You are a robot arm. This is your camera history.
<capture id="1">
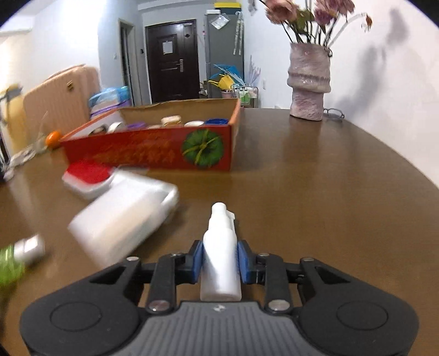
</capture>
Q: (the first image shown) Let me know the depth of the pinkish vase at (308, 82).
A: 47 cm.
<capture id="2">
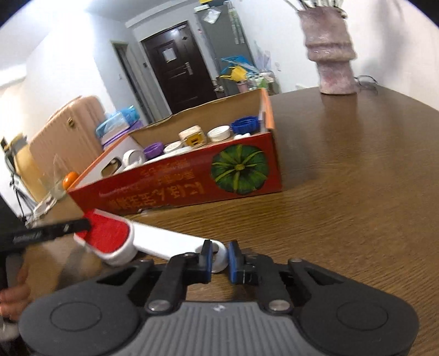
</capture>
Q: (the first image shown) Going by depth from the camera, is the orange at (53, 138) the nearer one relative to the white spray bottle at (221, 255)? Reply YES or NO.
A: NO.
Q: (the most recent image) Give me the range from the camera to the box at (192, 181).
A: 22 cm.
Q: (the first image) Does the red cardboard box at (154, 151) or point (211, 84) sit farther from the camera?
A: Point (211, 84).
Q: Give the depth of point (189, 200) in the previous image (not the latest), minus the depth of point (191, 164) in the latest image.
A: 4 cm.
